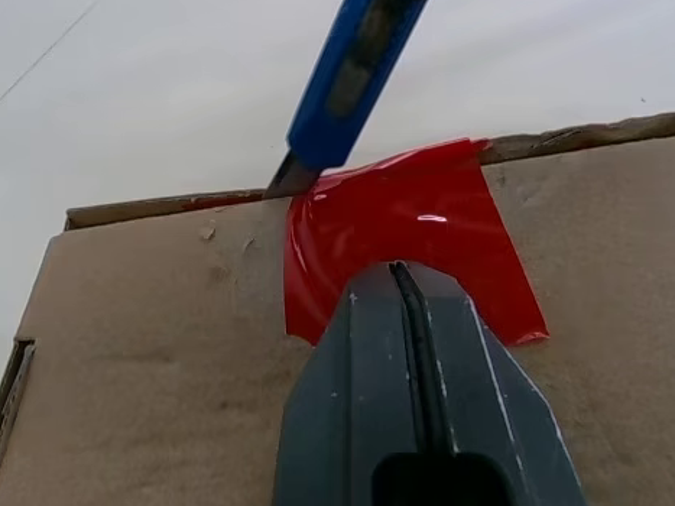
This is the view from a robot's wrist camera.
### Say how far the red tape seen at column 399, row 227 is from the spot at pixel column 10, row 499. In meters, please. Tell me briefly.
0.081 meters or so.

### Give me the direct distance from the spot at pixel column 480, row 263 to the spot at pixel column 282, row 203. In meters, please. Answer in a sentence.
I'd say 0.045 meters.

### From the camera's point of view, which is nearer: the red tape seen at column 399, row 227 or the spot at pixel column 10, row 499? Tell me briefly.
Going with the spot at pixel column 10, row 499.

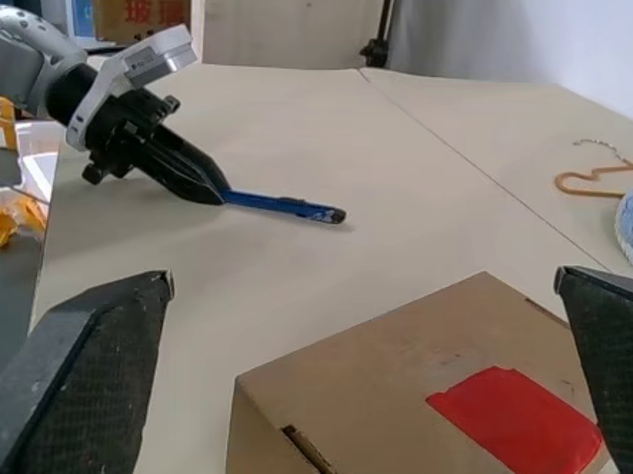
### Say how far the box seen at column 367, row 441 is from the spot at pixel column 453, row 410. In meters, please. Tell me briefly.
0.034 meters or so.

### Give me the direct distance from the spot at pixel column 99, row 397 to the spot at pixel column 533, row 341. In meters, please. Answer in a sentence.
I'd say 0.194 meters.

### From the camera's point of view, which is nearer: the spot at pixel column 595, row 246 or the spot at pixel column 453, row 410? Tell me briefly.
Going with the spot at pixel column 453, row 410.

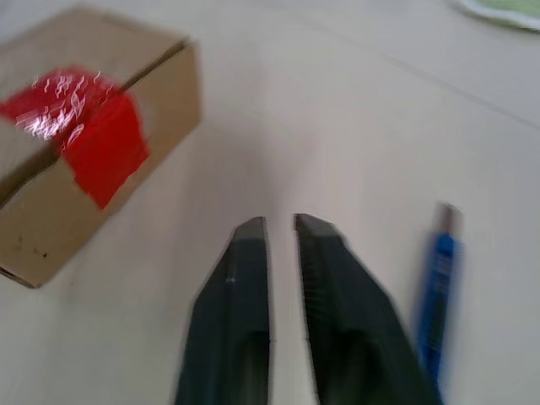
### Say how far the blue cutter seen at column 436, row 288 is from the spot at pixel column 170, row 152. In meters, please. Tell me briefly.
0.165 meters or so.

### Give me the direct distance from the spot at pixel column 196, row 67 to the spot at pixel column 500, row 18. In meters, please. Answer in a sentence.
I'd say 0.288 meters.

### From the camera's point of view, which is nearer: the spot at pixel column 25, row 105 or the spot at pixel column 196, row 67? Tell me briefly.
Going with the spot at pixel column 25, row 105.

